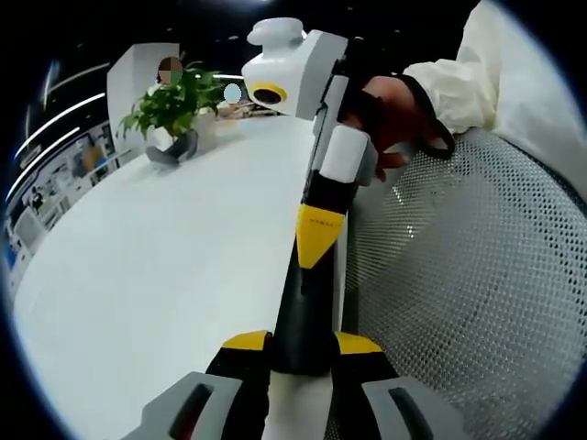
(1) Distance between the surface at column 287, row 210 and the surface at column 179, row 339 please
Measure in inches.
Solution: 7.3 in
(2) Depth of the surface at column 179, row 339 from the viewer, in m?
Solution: 0.110 m
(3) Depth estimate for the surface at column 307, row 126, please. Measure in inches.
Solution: 29.8 in
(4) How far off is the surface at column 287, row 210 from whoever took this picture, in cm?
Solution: 23.8 cm
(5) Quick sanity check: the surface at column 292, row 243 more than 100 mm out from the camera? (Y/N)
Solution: Y
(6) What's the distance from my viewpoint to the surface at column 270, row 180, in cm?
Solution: 30.9 cm
